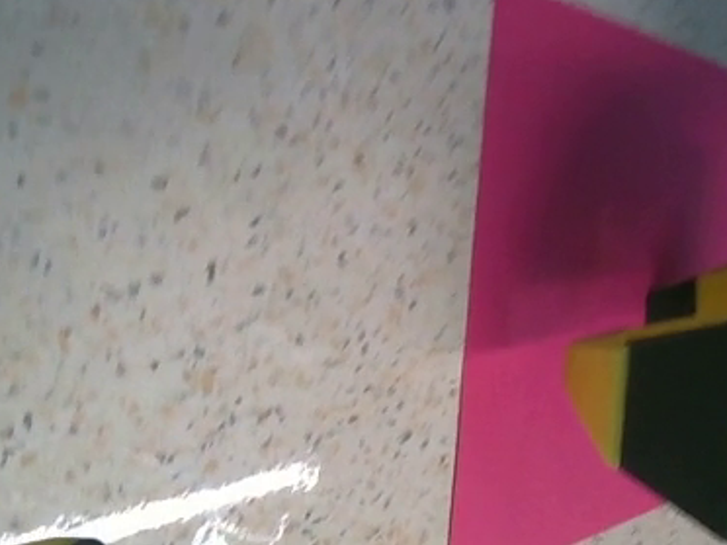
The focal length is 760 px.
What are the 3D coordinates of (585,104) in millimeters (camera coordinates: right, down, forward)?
(74, -56, 248)

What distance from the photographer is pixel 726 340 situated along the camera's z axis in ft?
0.569

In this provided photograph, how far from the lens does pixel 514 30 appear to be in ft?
0.732

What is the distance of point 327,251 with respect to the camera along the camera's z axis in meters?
0.191

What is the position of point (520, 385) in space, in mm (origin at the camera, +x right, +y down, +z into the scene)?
(52, 37, 244)

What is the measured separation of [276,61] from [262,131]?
1.6 centimetres

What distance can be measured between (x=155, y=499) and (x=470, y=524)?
0.107 meters

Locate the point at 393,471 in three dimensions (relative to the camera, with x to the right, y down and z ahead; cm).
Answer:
(0.9, 5.6, 21.4)

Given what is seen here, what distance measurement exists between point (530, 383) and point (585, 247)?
0.052 meters

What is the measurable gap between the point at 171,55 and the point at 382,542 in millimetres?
139

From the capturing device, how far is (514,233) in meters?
0.234

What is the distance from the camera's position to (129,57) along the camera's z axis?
0.157 m

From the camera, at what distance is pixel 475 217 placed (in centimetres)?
22.2

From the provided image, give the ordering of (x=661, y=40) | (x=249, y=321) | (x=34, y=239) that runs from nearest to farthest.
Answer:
1. (x=34, y=239)
2. (x=249, y=321)
3. (x=661, y=40)

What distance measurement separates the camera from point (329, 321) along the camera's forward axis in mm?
194

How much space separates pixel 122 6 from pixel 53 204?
4.0 centimetres

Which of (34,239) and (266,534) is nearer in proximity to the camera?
(34,239)

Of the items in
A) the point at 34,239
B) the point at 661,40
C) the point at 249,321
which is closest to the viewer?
the point at 34,239

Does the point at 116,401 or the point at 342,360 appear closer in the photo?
the point at 116,401

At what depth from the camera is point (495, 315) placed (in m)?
0.233

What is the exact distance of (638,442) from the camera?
0.193 meters

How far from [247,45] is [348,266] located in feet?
0.189

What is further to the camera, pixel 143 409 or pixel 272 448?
pixel 272 448
